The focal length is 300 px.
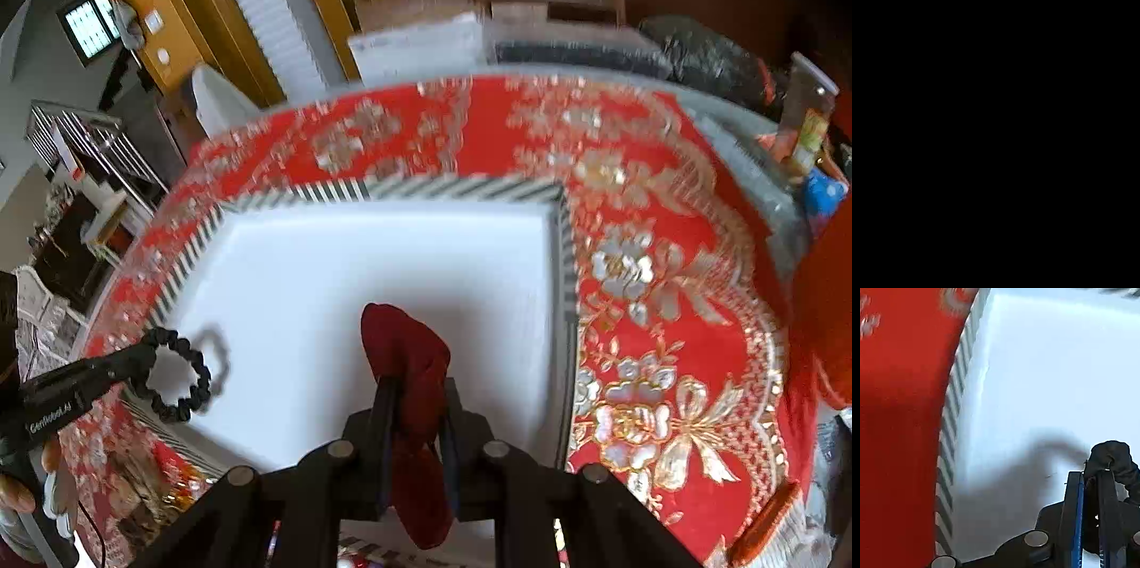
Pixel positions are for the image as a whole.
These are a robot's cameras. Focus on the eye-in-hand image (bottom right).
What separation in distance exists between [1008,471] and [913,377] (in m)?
0.092

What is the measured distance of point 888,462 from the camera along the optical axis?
0.569 ft

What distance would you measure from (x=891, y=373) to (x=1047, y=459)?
122 millimetres

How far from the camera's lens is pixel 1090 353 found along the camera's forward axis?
0.206 metres

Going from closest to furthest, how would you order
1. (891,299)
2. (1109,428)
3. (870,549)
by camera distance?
1. (870,549)
2. (1109,428)
3. (891,299)

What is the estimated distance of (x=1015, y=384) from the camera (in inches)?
7.61

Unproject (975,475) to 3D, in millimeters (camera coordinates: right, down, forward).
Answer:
(-14, 26, 168)

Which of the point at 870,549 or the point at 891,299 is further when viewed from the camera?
the point at 891,299

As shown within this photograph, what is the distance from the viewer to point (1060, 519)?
9.2 centimetres

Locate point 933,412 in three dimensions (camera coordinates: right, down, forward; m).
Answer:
(-0.043, -0.009, 0.188)

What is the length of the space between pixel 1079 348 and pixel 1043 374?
0.037m

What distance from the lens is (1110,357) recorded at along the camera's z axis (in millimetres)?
205

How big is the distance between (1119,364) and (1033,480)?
0.360 ft

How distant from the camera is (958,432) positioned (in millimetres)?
167

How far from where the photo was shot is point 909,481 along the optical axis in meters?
0.169

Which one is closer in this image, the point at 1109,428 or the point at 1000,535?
the point at 1000,535

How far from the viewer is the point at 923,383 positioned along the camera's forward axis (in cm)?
19.7
